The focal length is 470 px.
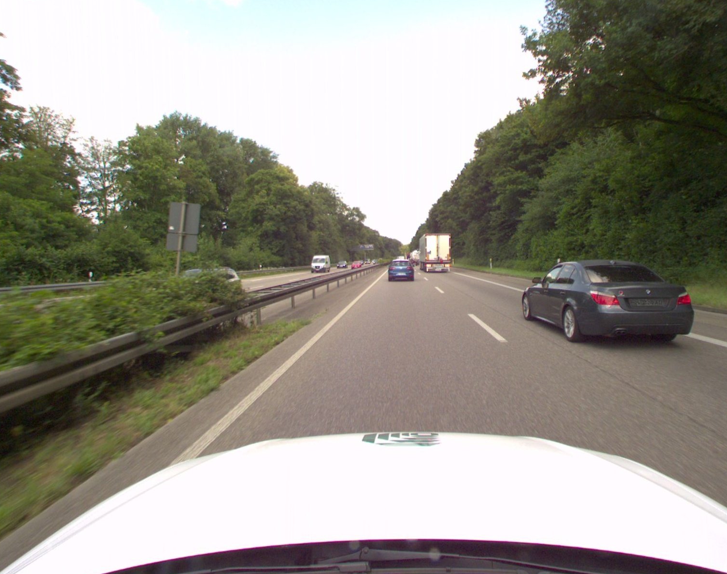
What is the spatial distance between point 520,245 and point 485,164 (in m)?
9.69

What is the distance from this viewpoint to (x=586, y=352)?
7.20 metres

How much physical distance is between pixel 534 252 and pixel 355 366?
35102 millimetres

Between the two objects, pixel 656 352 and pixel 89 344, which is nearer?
pixel 89 344

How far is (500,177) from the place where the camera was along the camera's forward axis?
1775 inches

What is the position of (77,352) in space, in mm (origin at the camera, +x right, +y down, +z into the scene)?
(-2621, 582, 4553)

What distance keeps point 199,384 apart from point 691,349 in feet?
23.8

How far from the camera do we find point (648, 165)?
22.2 meters

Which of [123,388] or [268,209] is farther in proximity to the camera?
[268,209]

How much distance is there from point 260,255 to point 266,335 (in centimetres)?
5538

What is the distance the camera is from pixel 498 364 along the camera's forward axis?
6493mm

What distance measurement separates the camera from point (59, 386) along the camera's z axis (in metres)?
4.37

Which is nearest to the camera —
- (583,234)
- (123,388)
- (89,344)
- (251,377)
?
(89,344)

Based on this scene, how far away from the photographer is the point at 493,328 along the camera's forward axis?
975 cm

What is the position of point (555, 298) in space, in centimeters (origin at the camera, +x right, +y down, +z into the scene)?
(379, 21, 895)

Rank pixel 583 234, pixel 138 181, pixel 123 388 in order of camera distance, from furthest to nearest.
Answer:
pixel 138 181
pixel 583 234
pixel 123 388

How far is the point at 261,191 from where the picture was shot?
73147 mm

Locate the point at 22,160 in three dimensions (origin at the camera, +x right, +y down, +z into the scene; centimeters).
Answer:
(-3287, -1228, 4695)

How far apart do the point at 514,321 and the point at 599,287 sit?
3531mm

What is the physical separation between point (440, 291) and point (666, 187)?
455 inches

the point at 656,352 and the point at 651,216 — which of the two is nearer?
the point at 656,352

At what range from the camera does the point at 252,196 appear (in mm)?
74108

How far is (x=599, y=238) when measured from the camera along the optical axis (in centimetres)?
2554
